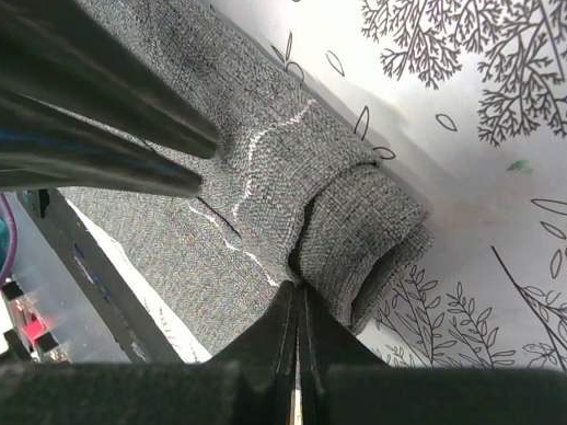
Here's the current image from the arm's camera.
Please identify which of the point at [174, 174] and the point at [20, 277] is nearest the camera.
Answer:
The point at [174, 174] is nearer.
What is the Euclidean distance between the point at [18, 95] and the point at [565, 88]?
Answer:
Roughly 0.094 metres.
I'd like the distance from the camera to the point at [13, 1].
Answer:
That's 0.067 metres.
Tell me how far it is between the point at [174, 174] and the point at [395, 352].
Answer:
It's about 0.093 metres.
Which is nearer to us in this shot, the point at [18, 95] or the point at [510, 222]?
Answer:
That's the point at [18, 95].
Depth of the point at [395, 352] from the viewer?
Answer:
Roughly 0.140 metres from the viewpoint.
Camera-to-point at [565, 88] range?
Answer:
About 0.078 metres from the camera.
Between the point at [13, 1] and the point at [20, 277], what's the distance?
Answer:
I get 0.737 metres.
